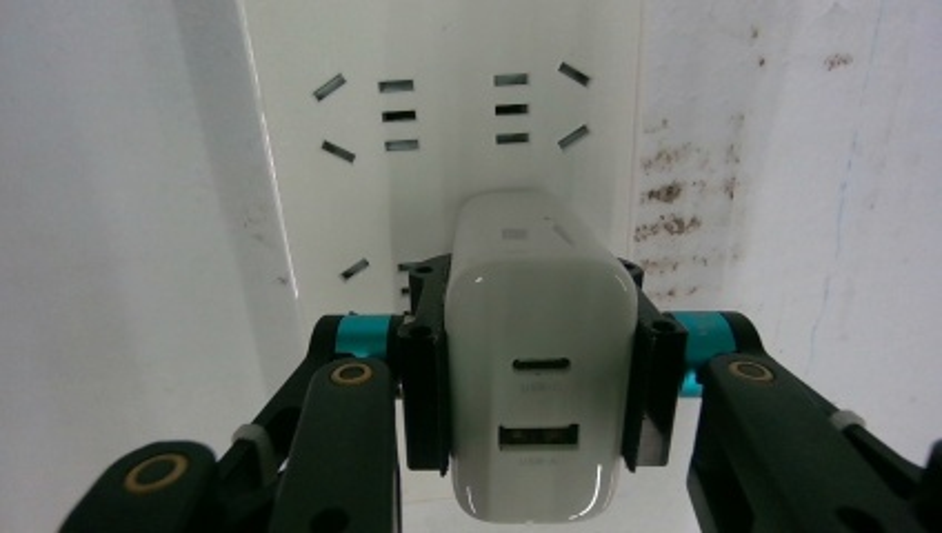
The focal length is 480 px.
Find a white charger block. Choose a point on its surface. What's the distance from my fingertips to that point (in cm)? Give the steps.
Where the fingertips would meet: pixel (508, 294), depth: about 11.2 cm
White charger block: pixel (540, 298), depth: about 7.2 cm
Ahead = object depth - fingertip depth = 7.2 - 11.2 = -4.0 cm
Right of the fingertips: about 0.2 cm
Down from the fingertips: about -0.2 cm
Straight-line distance = sqrt(ahead^2 + right^2 + down^2) = sqrt((-4.0)^2 + 0.2^2 + (-0.2)^2) = 4.0 cm
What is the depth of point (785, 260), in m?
0.16
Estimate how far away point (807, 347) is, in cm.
17.3
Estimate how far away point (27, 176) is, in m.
0.13
